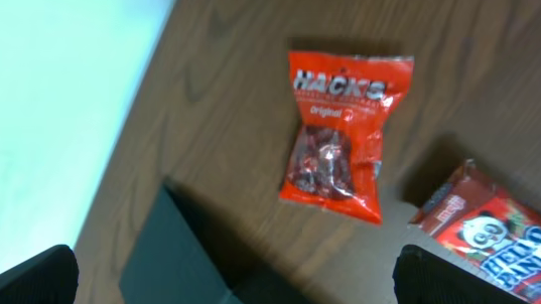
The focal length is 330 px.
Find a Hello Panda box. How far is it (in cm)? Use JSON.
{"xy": [492, 230], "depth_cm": 24.5}
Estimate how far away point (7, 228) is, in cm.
48.0
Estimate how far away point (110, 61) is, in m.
0.43
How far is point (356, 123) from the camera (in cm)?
29.5
